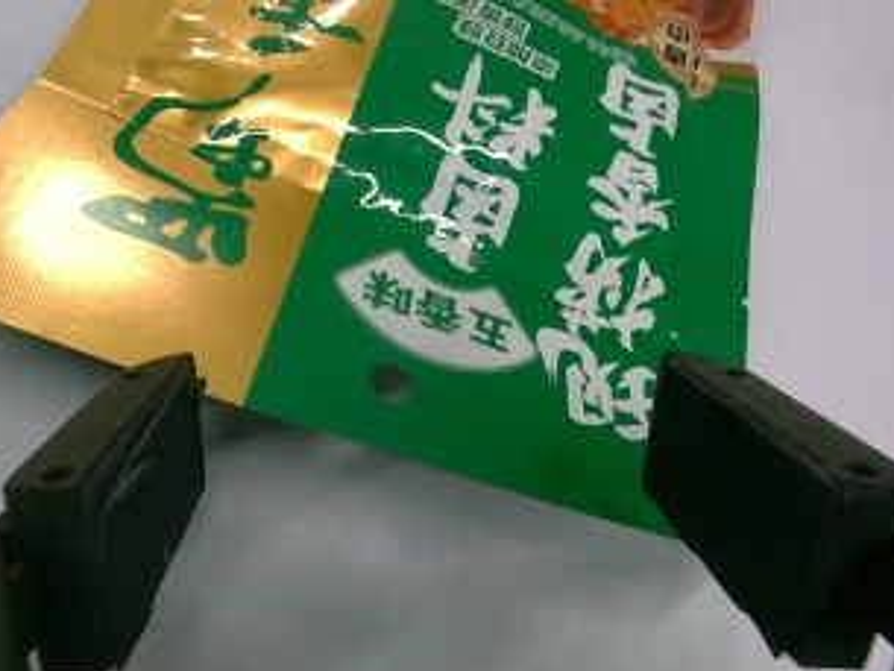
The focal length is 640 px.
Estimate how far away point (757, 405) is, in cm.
7.7
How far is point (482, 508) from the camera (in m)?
0.129
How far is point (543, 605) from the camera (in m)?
0.127
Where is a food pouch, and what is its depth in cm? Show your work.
Pixel: (397, 200)
Edge pixels: (51, 66), (746, 281)
Size in pixels = sqrt((746 - 51)^2 + (281 - 66)^2) = 727 px
Actual size ≈ 16.2 cm
Distance from the camera = focal length * actual size / size in pixels = 640 * 16.2 / 727 = 14.3 cm
